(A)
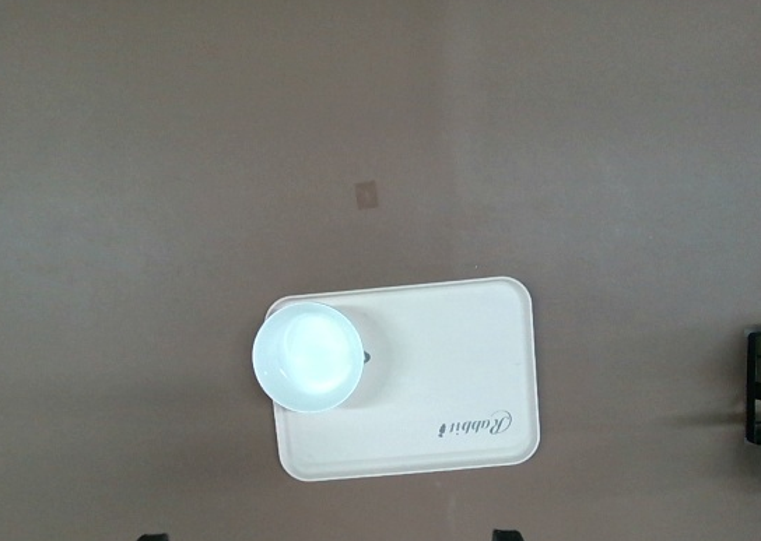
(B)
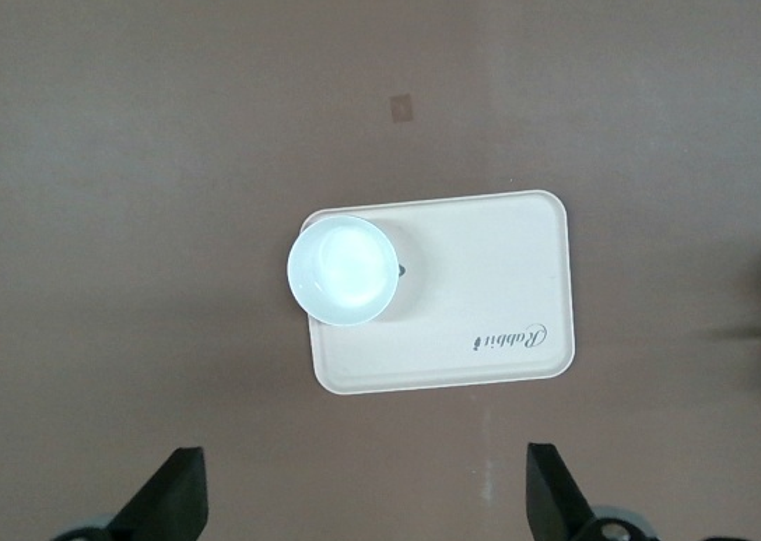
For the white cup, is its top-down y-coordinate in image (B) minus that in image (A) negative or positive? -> negative
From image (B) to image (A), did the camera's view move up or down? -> up
